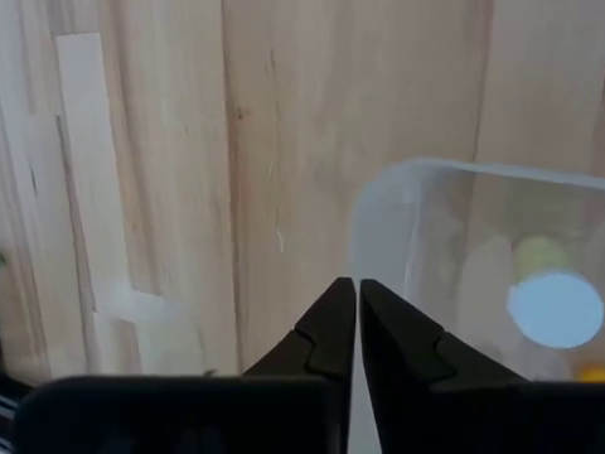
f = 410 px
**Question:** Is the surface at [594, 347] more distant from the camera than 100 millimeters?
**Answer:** yes

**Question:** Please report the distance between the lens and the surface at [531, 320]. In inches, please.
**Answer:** about 5.3 inches

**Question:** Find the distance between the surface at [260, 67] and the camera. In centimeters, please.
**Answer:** about 22.6 centimeters

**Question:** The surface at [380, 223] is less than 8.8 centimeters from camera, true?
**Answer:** no

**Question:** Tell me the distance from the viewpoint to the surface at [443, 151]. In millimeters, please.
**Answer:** about 196 millimeters

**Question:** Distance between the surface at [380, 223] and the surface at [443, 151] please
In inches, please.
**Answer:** about 2.0 inches

